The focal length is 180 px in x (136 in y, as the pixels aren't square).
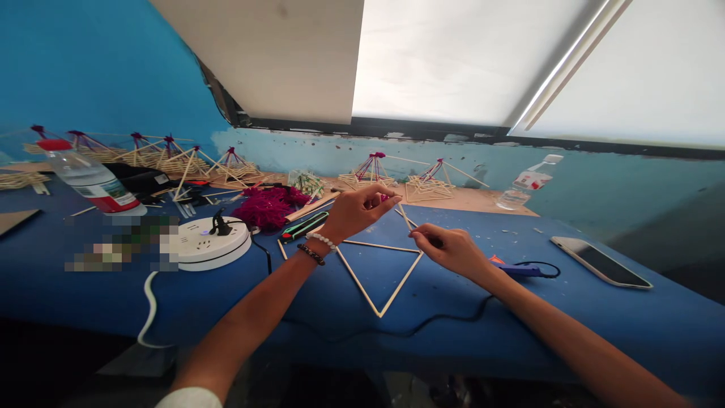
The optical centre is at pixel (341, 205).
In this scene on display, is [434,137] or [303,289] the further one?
[434,137]

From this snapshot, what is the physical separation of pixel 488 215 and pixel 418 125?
18.43 inches

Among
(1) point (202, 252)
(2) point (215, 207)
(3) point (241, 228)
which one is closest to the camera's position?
(1) point (202, 252)

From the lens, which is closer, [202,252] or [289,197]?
[202,252]

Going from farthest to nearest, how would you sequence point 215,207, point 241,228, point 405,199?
point 405,199, point 215,207, point 241,228

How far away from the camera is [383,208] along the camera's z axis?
0.269 meters

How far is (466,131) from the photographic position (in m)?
0.658

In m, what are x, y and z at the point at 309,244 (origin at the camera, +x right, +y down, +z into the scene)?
(-0.049, 0.078, 0.272)

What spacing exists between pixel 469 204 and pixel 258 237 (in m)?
0.679

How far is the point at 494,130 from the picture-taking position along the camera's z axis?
65.5cm

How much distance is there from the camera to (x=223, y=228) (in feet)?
1.077

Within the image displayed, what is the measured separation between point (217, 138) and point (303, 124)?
38.1 centimetres

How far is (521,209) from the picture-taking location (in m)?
0.630

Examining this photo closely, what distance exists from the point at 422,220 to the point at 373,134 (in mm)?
456

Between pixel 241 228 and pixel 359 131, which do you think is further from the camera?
pixel 359 131

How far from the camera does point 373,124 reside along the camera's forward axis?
2.119ft

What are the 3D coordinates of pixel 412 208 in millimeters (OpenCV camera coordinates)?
(223, 12, 567)

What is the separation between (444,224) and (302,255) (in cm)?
41.8

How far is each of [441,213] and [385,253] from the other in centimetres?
28.5

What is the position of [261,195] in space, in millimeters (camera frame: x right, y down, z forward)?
(-193, -35, 432)

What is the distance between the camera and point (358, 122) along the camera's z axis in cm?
64.4

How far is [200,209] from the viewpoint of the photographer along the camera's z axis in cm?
49.9

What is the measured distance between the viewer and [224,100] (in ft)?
2.050
